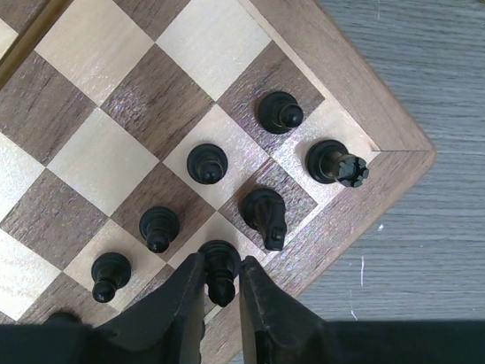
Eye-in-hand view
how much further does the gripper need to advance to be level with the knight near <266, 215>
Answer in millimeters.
7
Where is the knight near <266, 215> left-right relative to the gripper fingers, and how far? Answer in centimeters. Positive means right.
+1.7
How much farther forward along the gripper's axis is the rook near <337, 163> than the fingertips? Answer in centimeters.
1.7
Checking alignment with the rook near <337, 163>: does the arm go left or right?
right
